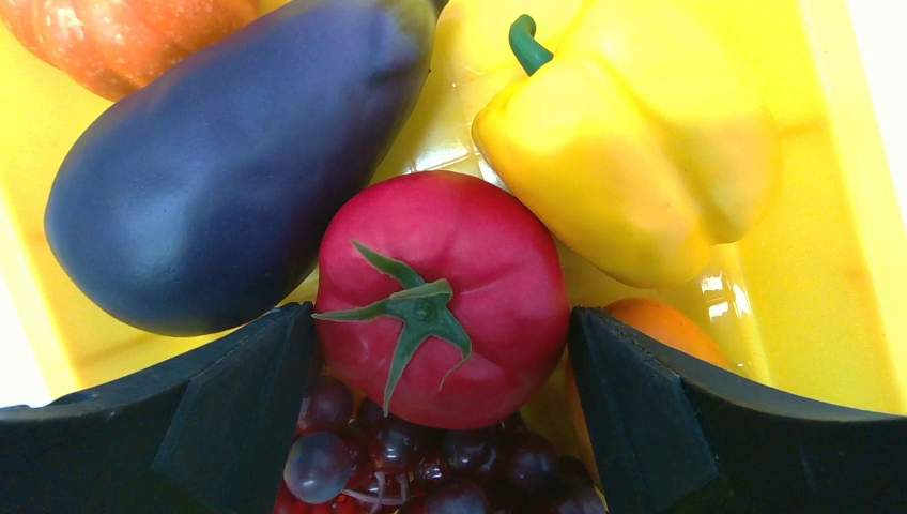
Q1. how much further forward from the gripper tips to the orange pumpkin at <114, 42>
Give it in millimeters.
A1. 57 mm

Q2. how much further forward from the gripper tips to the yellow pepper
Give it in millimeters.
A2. 12 mm

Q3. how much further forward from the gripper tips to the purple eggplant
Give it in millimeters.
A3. 14 mm

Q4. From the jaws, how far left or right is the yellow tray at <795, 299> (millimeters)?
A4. 114 mm to the right

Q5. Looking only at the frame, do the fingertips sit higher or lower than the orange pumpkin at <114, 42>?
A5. lower

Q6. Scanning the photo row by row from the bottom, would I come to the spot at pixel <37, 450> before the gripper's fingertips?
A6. yes

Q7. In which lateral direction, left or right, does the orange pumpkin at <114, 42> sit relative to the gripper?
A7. left

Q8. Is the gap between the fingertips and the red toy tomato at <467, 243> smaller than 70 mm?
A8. yes

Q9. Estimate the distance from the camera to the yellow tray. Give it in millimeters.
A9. 147 mm

